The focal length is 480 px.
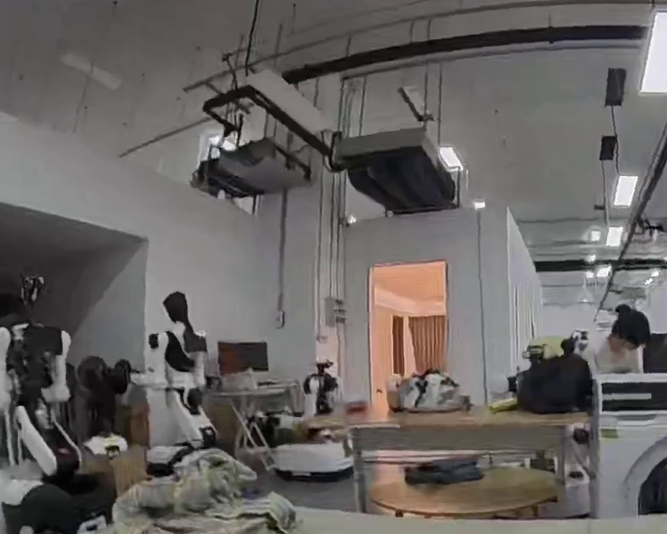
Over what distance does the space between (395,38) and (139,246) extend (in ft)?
12.384

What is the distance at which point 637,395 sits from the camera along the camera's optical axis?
1.090m

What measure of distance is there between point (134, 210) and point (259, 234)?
6.824ft

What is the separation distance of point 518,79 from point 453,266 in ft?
9.847

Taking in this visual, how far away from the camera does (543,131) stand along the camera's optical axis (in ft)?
25.206

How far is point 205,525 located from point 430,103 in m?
7.456

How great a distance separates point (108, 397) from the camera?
4180 mm

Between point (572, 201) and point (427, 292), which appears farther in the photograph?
point (572, 201)

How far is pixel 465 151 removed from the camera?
8.446 meters

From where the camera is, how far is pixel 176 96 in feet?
22.495

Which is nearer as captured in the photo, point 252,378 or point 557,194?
point 252,378

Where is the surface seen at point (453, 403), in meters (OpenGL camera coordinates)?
(0.415, -0.478, -1.631)

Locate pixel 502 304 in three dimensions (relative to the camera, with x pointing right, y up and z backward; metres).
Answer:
(2.186, -0.463, -6.071)

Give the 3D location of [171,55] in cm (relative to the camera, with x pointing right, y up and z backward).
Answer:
(-239.4, 294.5, -640.6)

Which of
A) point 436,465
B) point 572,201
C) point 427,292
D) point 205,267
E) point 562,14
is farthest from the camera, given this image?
point 572,201

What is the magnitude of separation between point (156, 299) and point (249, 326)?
1.462 metres

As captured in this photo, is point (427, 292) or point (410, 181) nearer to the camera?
point (410, 181)

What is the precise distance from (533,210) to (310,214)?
4210mm

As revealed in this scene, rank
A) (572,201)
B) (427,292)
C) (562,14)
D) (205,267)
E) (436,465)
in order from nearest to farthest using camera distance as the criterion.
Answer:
1. (436,465)
2. (562,14)
3. (205,267)
4. (427,292)
5. (572,201)

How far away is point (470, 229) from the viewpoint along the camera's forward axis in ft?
21.165

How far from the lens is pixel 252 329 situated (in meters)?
6.273

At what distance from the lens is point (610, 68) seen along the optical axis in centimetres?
594.8

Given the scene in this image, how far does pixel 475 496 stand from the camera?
1528 mm
